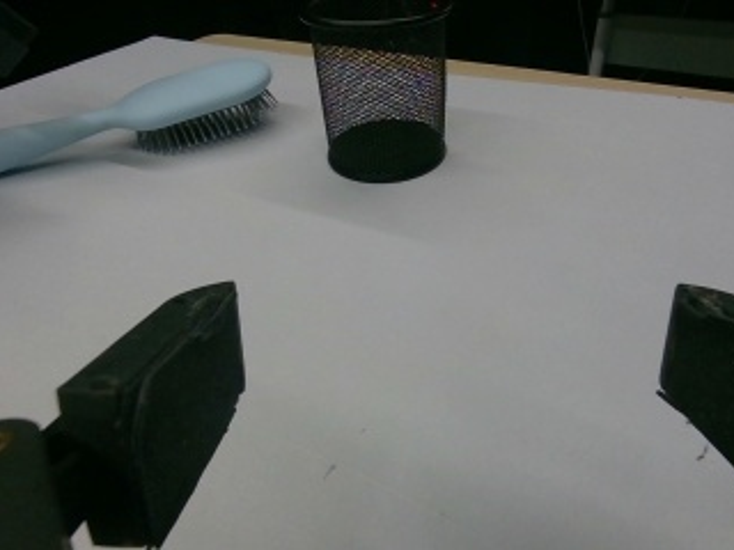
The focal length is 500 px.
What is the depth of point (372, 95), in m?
0.287
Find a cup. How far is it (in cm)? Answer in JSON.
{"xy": [377, 40], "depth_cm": 26.5}
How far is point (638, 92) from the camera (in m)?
0.414
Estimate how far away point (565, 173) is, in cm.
32.2
